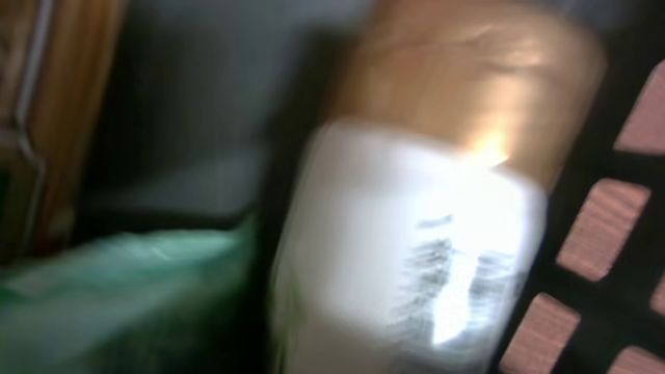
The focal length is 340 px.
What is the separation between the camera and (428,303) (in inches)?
2.67

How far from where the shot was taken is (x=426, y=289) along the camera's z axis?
6.8cm
